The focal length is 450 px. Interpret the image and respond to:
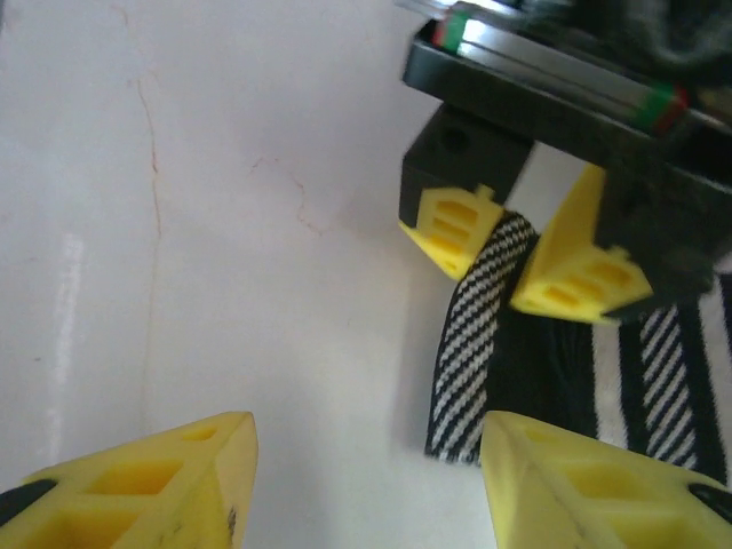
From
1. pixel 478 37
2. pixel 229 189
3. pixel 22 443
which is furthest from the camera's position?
pixel 229 189

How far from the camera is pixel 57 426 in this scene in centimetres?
12.7

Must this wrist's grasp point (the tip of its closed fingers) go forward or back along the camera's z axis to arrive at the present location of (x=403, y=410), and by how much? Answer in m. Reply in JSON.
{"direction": "forward", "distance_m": 0.055}

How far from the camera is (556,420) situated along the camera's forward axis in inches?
6.14

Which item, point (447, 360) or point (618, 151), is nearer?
point (618, 151)

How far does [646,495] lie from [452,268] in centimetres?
9.0

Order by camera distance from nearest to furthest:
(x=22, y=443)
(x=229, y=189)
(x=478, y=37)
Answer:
(x=478, y=37)
(x=22, y=443)
(x=229, y=189)

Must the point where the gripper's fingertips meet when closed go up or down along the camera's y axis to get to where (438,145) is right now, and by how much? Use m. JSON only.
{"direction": "up", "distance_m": 0.061}

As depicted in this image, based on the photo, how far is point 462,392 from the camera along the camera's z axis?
14.9 cm

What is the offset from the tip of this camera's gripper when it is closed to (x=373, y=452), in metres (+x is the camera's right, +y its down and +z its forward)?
(0.002, 0.023, 0.049)

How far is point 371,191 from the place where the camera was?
0.559ft

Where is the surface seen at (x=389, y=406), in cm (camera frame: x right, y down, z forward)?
(0.8, 4.4, 14.8)

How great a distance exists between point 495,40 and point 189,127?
12.4cm

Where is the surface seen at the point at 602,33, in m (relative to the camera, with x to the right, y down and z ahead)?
(0.038, -0.038, 0.071)

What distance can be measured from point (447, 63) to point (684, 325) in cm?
16.7

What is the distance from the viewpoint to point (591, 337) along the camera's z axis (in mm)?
171

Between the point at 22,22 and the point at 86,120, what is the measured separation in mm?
46

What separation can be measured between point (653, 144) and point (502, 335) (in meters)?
0.093

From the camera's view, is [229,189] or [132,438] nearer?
[132,438]

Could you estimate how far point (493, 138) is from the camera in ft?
0.292

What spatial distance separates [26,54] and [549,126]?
18.0 cm

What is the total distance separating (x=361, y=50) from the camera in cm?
18.9

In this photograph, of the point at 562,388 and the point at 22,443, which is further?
the point at 562,388

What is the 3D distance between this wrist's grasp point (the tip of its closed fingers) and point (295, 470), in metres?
0.055

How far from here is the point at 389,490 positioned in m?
0.140

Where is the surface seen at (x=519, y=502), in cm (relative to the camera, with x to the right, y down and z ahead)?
(2.6, 3.7, 7.3)

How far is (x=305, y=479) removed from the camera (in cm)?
13.6
